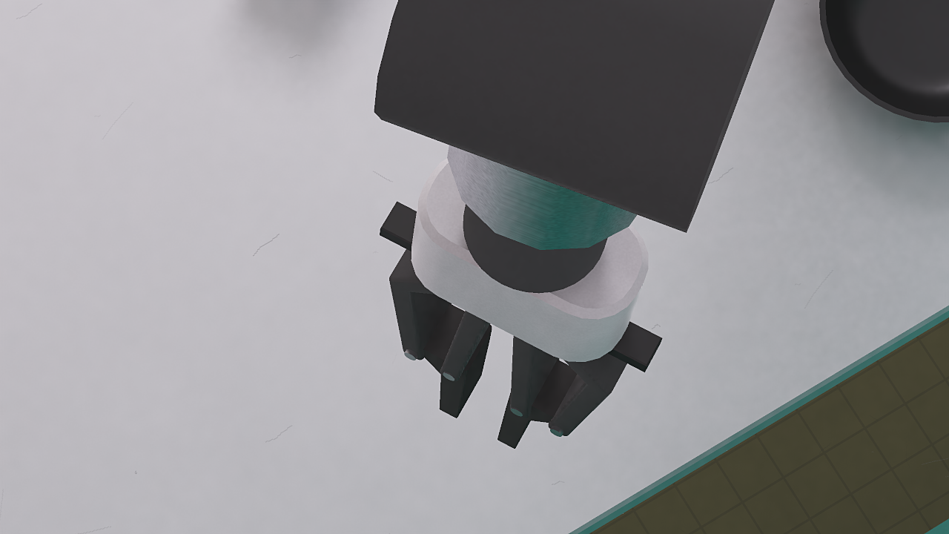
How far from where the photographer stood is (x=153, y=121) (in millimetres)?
1224

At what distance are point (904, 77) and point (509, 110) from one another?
2.112 feet

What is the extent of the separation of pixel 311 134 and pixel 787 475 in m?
0.77

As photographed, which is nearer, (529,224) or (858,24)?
(529,224)

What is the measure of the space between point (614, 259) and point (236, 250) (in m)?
0.48

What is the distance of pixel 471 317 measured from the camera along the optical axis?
0.80m

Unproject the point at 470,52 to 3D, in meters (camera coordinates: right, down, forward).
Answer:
(-0.001, -0.052, 0.612)

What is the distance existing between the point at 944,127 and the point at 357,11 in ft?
0.96

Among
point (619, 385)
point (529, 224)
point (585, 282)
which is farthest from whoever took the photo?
point (619, 385)

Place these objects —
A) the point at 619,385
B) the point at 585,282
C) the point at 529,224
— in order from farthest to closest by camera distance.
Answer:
the point at 619,385, the point at 585,282, the point at 529,224

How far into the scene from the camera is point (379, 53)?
123.4 centimetres

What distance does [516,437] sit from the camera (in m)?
0.88

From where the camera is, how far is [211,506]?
1.18 m

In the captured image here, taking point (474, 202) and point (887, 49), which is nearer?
point (474, 202)

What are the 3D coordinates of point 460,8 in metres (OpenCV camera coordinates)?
(-0.003, -0.063, 0.610)

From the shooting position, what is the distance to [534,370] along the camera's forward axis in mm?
820

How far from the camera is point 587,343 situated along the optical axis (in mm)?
767

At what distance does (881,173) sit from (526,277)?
0.52 metres

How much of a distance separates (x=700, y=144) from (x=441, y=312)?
10.26 inches

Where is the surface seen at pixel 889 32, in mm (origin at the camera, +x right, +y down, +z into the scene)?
(203, -115, 1233)

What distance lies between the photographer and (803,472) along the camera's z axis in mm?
1891

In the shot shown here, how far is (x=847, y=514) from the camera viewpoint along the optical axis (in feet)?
6.18
